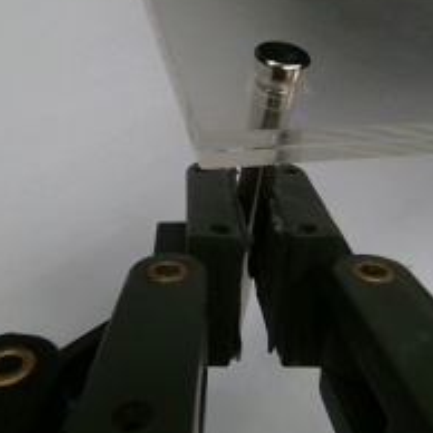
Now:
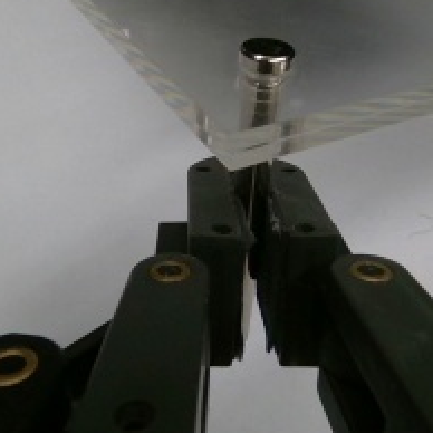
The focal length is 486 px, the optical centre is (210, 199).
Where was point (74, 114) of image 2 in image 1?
[163, 124]
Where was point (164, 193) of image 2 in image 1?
hidden
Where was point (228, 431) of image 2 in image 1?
out of view
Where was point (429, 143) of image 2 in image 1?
out of view
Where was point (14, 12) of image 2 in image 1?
[94, 10]
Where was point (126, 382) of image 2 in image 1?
on the gripper
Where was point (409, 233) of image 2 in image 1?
out of view
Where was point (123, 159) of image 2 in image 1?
hidden
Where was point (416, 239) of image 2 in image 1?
out of view
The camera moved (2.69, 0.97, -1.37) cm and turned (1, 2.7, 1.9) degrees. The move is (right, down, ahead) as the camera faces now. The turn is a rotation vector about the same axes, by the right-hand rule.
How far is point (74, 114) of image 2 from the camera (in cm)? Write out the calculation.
In image 1: (163, 124)
Lens distortion: small
Corrected for the turn = (163, 124) rotated by (-1, -2.7, -1.9) degrees = (138, 134)
Shift in x = 138 - 74 = 64 px
Pixels from centre = 138 - 210 = -72 px
Depth = (focal length * move right - pixels from centre * move ahead) / shift = (486 * 2.69 - (-72) * (-1.37)) / 64 = (1307.34 - 98.64) / 64 = 1208.7 / 64 = 18.9 cm
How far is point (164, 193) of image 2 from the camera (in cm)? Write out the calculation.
In image 1: hidden, so can't triangulate
Estimated depth ~ 17.7 cm
